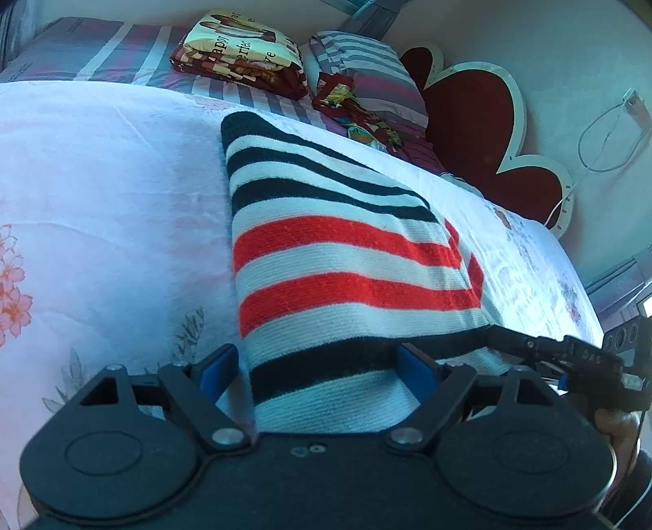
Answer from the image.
Which one is closer up, the surface at x=442, y=235 or the surface at x=384, y=73? Tell me briefly.

The surface at x=442, y=235 is nearer the lens.

Now find how far the surface at x=381, y=376 is from the surface at x=574, y=261. Tell me briefly.

About 47.8in.

From this vantage point, how far off is the surface at x=225, y=253? Tell me briefly.

About 7.0in.

Which of the two, the surface at x=574, y=261 or the surface at x=358, y=386, is further from the camera? Tell me briefly.

The more distant is the surface at x=574, y=261.

In this image, is the surface at x=422, y=105 over 27in away from the camera? (Y/N)

Y

